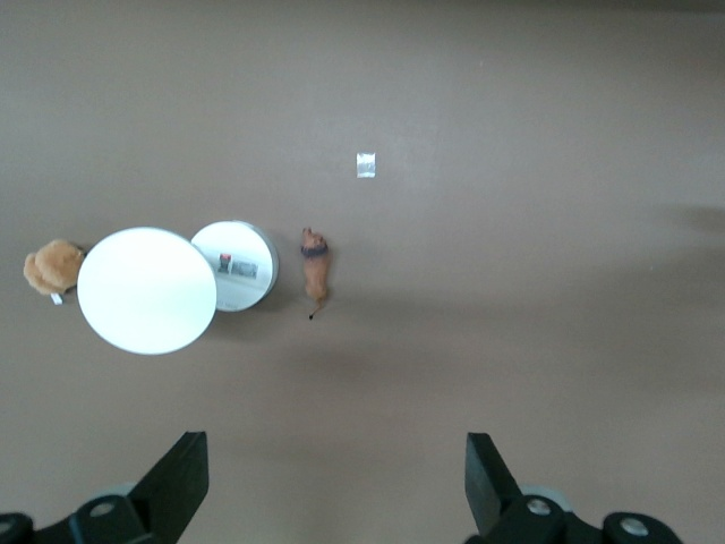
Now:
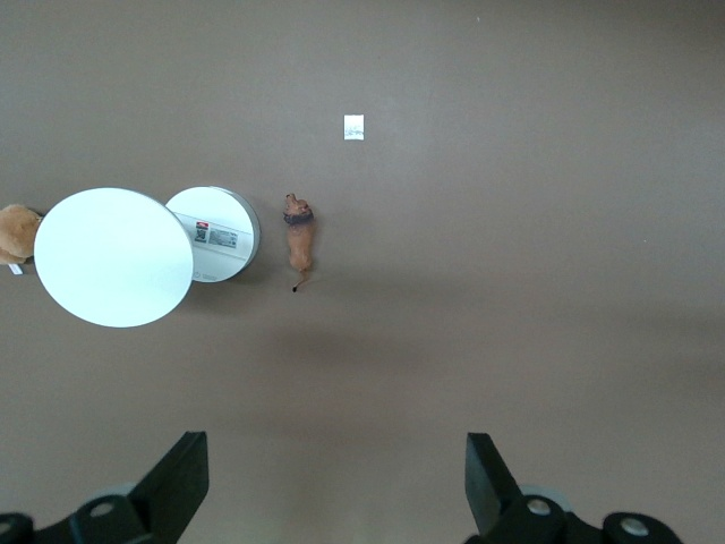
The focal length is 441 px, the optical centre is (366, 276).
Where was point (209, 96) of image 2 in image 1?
[232, 140]
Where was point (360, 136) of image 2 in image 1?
[372, 173]
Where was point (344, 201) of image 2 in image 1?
[358, 233]
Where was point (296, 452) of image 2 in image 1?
[313, 475]
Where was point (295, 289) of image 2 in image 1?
[311, 317]
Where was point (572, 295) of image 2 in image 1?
[581, 321]
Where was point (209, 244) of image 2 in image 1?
[231, 275]
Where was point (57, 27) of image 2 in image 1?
[101, 84]
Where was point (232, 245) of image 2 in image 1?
[253, 275]
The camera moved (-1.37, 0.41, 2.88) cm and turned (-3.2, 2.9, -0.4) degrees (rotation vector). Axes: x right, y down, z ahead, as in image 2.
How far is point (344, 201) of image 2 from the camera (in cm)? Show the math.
Match in image 1: (358, 233)
Lens distortion: small
With the camera's turn undone = (358, 233) rotated by (3.2, -2.9, 0.4) degrees = (336, 208)
Disparity in x = 336 - 344 = -8 px, too small to triangulate
Depth by eye ≈ 56.3 cm
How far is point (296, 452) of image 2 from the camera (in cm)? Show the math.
Match in image 1: (313, 475)
Lens distortion: small
With the camera's turn undone = (313, 475) rotated by (3.2, -2.9, 0.4) degrees = (290, 447)
Disparity in x = 290 - 296 = -6 px, too small to triangulate
Depth by eye ≈ 63.2 cm
